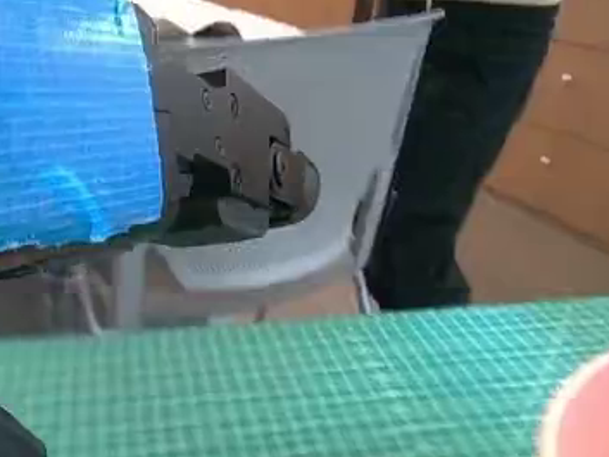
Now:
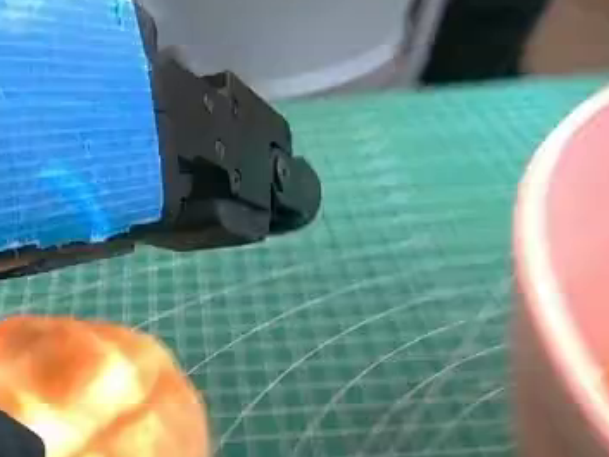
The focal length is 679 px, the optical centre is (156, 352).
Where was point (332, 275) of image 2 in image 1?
out of view
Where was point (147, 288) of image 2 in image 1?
out of view
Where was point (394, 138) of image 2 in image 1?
[387, 355]
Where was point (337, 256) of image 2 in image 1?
out of view
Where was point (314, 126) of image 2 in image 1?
[320, 343]
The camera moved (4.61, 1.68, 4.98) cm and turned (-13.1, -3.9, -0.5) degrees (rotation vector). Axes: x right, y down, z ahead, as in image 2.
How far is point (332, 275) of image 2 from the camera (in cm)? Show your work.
In image 1: out of view, so can't triangulate
Depth by eye ≈ 25.2 cm
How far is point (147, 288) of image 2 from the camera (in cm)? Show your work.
In image 1: out of view, so can't triangulate
Depth by eye ≈ 25.5 cm
